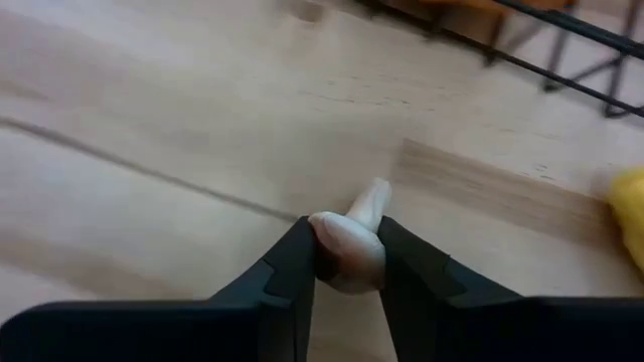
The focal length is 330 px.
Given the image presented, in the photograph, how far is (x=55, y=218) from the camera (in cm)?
11.9

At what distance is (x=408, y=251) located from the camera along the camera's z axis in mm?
79

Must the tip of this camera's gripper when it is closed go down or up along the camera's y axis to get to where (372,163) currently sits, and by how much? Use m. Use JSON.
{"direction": "up", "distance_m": 0.024}

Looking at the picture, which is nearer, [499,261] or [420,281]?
[420,281]

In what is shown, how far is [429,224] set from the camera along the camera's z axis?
12.0cm

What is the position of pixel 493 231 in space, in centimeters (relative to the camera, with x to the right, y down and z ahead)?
(6.4, 2.0, 12.0)

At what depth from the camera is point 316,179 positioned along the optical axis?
4.85 inches

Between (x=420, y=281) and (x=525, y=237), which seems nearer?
(x=420, y=281)

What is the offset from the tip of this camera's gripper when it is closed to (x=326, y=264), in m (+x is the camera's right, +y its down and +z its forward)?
(-0.009, 0.007, -0.014)

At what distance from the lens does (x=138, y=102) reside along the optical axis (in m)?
0.13

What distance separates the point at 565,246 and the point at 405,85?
8.5 centimetres

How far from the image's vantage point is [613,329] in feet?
0.12

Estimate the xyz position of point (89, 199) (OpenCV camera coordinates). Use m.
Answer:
(-0.086, 0.008, 0.121)

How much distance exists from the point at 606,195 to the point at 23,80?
23.2 cm

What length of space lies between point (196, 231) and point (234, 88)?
2.26 inches

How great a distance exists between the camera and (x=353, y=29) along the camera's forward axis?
5.35 inches

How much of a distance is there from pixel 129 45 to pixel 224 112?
0.05 metres

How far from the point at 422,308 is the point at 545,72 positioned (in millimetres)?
114

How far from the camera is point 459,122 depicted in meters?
0.13

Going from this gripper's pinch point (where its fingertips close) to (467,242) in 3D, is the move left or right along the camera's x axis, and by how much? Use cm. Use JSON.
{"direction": "right", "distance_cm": 4.3}

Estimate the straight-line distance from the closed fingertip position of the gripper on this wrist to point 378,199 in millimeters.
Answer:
16

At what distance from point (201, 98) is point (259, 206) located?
49mm

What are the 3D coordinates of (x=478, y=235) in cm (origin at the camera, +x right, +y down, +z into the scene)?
(5.8, 2.1, 12.0)

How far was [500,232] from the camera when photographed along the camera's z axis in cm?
12.0
